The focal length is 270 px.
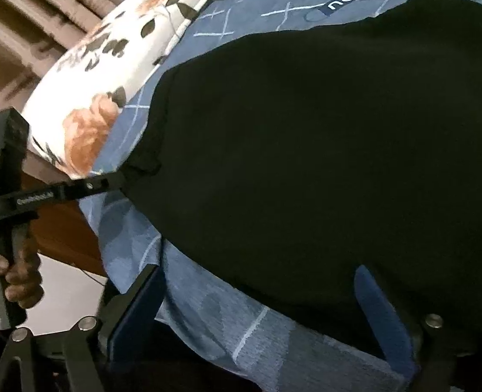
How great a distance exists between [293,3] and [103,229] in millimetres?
346

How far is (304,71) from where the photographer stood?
0.513ft

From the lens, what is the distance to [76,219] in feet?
3.188

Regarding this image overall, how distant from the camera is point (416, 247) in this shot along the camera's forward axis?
3.66 inches

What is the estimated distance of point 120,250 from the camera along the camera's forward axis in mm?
233

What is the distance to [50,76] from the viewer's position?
545mm

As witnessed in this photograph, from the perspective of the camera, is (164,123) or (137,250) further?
(164,123)

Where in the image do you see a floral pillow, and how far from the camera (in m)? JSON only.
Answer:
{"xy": [104, 81], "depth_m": 0.480}

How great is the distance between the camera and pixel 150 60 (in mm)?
485

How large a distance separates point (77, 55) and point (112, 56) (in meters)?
0.161

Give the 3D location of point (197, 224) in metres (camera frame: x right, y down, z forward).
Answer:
(-0.030, 0.019, 0.182)

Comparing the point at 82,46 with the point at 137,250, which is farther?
the point at 82,46

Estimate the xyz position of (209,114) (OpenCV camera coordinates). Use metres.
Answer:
(-0.026, -0.065, 0.207)

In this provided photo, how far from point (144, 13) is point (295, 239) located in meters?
0.655

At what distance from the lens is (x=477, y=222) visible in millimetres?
78

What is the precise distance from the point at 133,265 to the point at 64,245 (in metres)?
0.977

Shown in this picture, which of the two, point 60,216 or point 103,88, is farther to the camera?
point 60,216

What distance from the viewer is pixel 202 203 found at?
185 mm
